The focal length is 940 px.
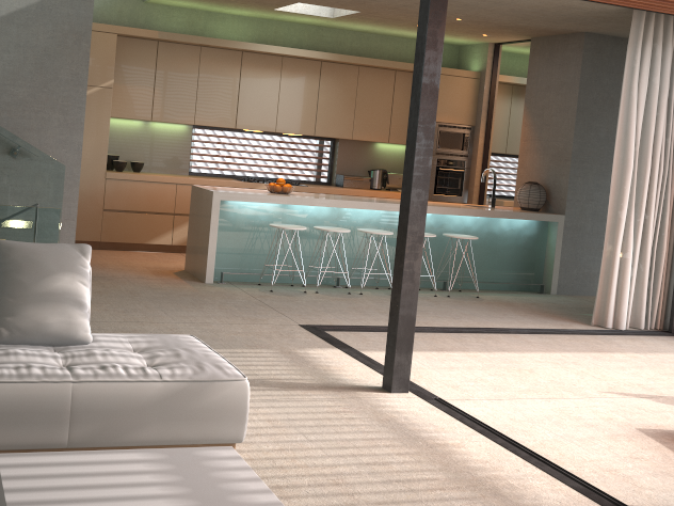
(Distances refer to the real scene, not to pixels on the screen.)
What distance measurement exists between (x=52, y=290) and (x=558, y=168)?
7586 millimetres

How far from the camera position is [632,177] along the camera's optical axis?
8.82 metres

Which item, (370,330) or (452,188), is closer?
(370,330)

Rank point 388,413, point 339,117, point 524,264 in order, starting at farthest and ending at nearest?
point 339,117
point 524,264
point 388,413

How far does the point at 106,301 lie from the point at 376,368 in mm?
2580

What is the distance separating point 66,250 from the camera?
4.57 meters

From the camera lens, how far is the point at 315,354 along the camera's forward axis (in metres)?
6.61

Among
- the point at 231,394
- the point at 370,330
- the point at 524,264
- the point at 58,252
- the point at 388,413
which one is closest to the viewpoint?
the point at 231,394

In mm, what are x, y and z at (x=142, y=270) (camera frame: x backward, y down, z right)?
(-9544, 180, -1986)

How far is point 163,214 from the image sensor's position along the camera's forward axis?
10983 millimetres

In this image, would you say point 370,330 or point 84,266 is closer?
point 84,266

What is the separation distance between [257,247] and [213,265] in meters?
0.55

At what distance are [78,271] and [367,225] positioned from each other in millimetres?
5645

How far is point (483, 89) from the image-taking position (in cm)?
1233

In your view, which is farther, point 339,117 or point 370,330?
point 339,117

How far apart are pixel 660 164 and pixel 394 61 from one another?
407 cm

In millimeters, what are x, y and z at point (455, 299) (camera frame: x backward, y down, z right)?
(-9759, 466, 1206)

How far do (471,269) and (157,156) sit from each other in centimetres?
411

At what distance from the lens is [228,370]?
431cm

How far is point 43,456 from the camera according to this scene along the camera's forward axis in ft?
11.3

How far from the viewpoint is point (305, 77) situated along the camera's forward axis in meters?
11.7

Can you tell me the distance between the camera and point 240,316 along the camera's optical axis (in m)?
7.70

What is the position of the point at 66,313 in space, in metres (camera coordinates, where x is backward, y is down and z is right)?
(-4.48, 0.29, -1.30)
